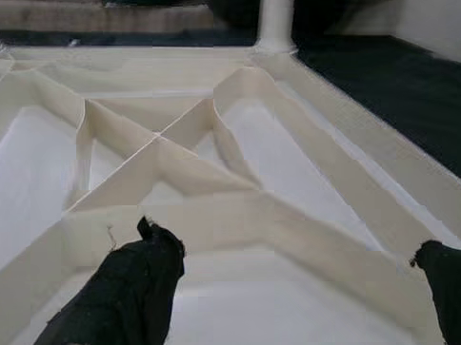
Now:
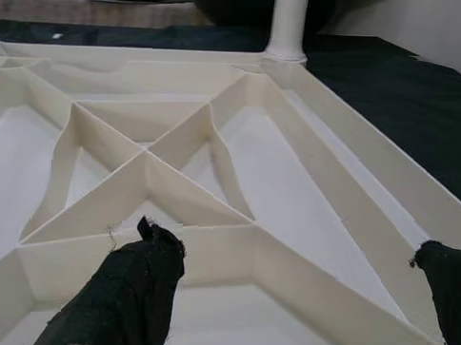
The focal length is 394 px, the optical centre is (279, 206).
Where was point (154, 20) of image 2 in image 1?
[168, 24]
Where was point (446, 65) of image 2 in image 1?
[460, 61]
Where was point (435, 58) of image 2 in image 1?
[449, 55]
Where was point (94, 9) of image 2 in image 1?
[109, 15]
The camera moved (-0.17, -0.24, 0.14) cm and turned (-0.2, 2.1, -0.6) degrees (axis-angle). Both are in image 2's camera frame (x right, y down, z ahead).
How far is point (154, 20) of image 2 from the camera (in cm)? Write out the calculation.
Same point in image 1: (168, 24)
Lens distortion: small
Corrected for the turn = (168, 24) rotated by (0.2, -2.1, 0.6) degrees = (154, 19)
Parallax in y = 19 - 20 = -1 px, too small to triangulate
Depth by eye ≈ 92.7 cm
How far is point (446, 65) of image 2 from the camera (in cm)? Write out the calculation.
Same point in image 1: (460, 61)
Lens distortion: small
Corrected for the turn = (460, 61) rotated by (0.2, -2.1, 0.6) degrees = (444, 64)
Parallax in x = 444 - 446 = -2 px, too small to triangulate
Depth by eye ≈ 66.6 cm
